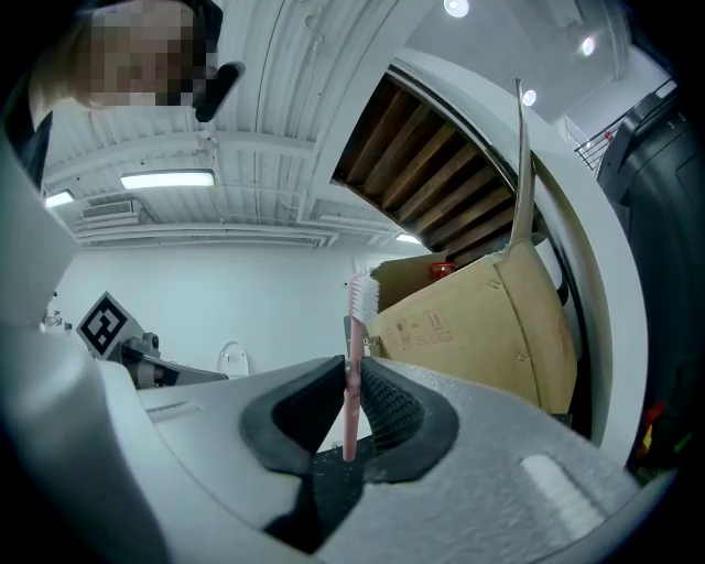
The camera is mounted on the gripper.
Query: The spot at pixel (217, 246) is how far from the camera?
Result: about 2.11 m
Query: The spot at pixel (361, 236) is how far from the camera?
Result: about 3.13 m
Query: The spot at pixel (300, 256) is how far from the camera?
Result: about 2.65 m
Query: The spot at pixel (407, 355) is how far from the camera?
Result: about 0.41 m
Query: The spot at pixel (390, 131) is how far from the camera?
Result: about 1.24 m
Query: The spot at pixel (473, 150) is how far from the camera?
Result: about 1.03 m
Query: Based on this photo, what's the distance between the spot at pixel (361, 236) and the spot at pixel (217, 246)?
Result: about 2.48 m
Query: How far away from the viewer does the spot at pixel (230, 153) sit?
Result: about 1.27 m
